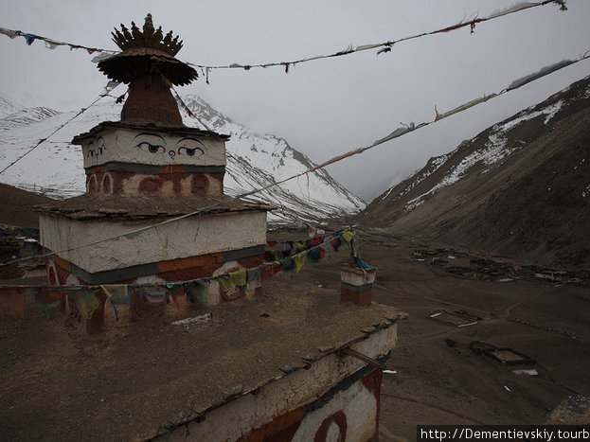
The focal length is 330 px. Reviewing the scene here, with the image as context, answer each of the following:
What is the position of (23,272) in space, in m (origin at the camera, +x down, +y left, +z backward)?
(1.76, 9.34, -11.54)

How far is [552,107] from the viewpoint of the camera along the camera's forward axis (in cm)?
6514

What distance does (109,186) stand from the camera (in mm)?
7011

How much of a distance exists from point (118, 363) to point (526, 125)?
79.8m

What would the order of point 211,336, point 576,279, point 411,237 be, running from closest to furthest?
point 211,336
point 576,279
point 411,237

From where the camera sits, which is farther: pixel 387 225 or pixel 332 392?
pixel 387 225

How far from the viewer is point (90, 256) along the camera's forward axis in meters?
5.61

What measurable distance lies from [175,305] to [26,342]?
2.54m

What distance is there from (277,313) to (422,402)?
6032 millimetres

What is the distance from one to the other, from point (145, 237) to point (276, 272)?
2682 mm

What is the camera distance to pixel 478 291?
20.9 meters

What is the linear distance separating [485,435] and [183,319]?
8.11 metres

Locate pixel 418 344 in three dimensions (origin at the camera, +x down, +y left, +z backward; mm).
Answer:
(5174, -5142, -13658)

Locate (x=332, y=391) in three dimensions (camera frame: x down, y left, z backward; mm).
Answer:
(3065, -686, -5920)

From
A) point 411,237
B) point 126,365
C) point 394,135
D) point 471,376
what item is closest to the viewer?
point 394,135

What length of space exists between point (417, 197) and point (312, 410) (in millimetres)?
70185

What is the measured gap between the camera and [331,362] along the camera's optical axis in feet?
18.7

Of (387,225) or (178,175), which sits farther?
(387,225)

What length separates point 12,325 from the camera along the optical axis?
6692 millimetres

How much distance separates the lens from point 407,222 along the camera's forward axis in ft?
187

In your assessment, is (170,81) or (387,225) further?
(387,225)

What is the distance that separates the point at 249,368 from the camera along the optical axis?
191 inches

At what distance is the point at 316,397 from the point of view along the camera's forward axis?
5.52 m
